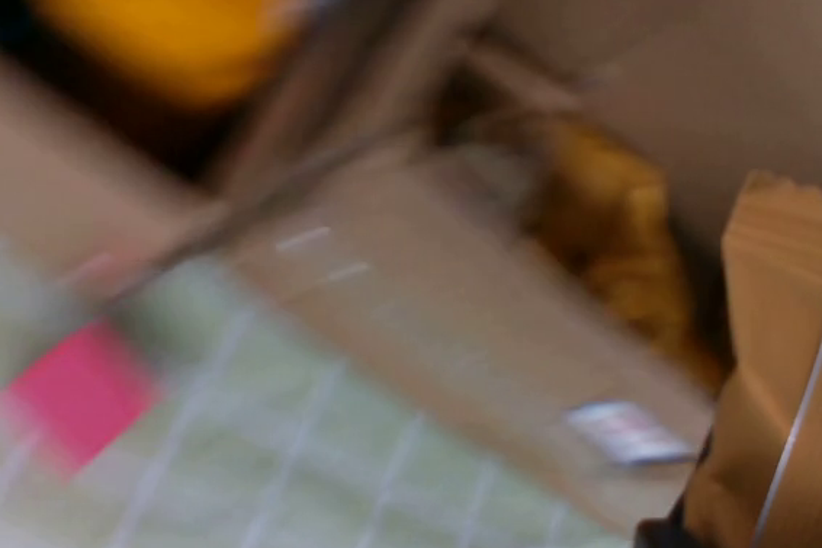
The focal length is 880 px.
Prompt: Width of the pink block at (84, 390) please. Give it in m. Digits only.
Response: 0.039

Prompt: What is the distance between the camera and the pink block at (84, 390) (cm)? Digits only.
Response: 31.9

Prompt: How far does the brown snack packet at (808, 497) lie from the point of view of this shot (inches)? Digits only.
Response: 4.2

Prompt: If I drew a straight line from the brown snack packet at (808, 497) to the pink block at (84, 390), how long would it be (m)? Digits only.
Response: 0.276

